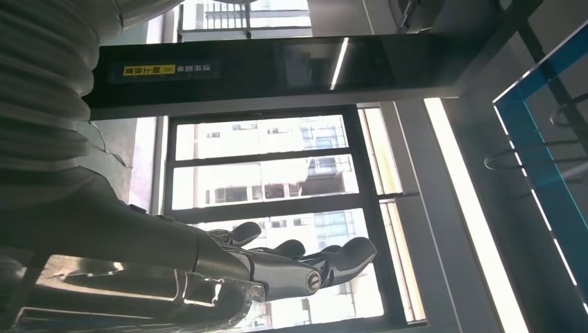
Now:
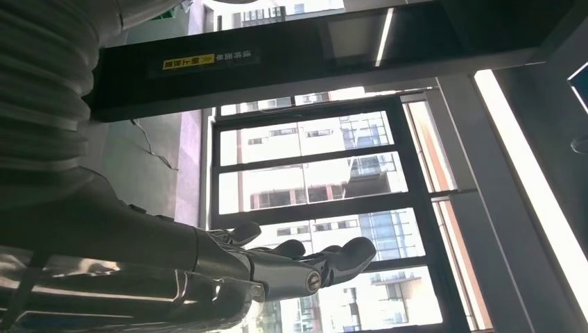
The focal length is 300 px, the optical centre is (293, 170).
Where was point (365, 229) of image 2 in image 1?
[320, 227]
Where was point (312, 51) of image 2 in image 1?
[269, 71]
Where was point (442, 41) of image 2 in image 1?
[382, 72]
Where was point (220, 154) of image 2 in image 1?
[175, 148]
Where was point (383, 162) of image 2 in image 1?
[340, 162]
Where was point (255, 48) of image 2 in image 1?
[215, 63]
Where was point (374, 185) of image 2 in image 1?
[330, 184]
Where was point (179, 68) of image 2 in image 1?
[140, 75]
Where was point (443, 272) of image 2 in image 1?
[386, 269]
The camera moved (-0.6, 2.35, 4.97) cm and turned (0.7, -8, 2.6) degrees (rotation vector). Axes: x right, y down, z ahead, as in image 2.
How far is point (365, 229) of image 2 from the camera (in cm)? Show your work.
In image 1: (320, 227)
Lens distortion: small
Without the rotation = (320, 227) rotated by (-0.7, 8, -2.6) degrees = (366, 230)
Parallax in x = 366 - 365 = 1 px, too small to triangulate
Depth by eye ≈ 276.1 cm
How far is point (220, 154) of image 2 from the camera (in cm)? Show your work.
In image 1: (175, 148)
Lens distortion: small
Without the rotation = (175, 148) rotated by (-0.7, 8, -2.6) degrees = (220, 157)
Parallax in y = 157 - 154 = 3 px, too small to triangulate
Depth by eye ≈ 316.0 cm
